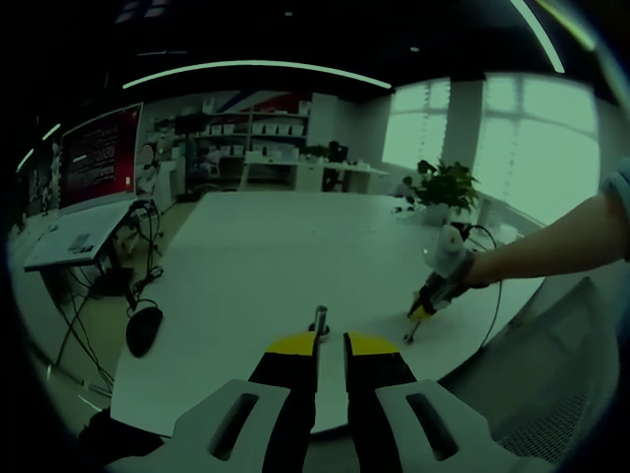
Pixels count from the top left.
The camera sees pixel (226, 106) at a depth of 4.234 meters.
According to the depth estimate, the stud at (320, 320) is 0.315 meters from the camera.
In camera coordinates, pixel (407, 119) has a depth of 3.590 meters.
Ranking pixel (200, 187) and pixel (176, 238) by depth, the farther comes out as pixel (200, 187).
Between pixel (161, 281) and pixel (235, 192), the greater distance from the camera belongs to pixel (235, 192).
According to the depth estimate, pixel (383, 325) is 0.375 meters from the camera.
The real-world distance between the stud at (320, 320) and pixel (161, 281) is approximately 0.395 meters.
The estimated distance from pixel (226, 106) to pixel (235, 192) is 5.007 meters.
